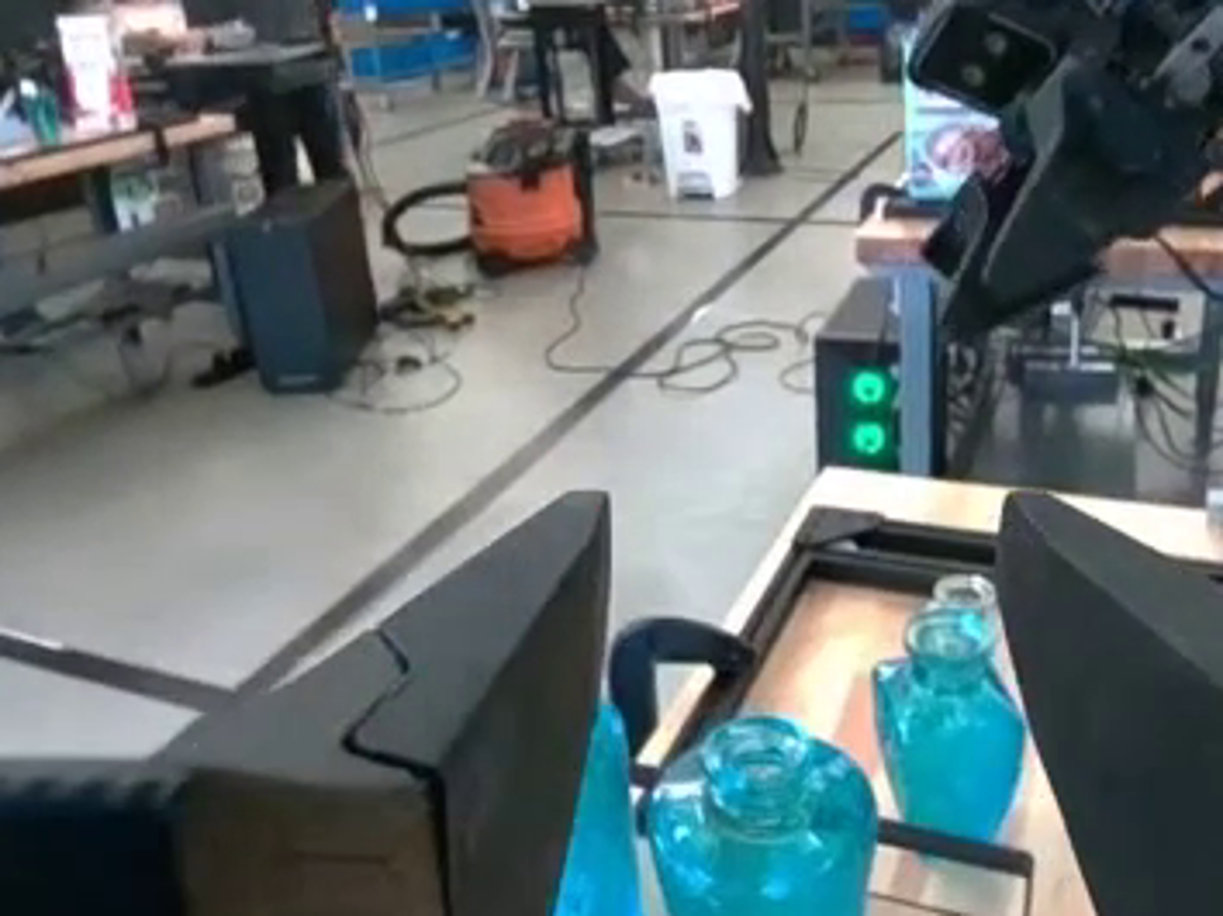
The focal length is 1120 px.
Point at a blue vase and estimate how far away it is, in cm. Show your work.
Pixel: (761, 803)
Edge pixels: (651, 838), (875, 838)
Span in the image = 875 - 651 = 224 px
Physical span: about 6.7 cm
Depth = focal length * physical span / span in the image = 1120 * 6.7 / 224 = 33.5 cm
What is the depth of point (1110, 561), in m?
0.088
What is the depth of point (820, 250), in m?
4.823
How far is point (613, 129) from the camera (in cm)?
602.6
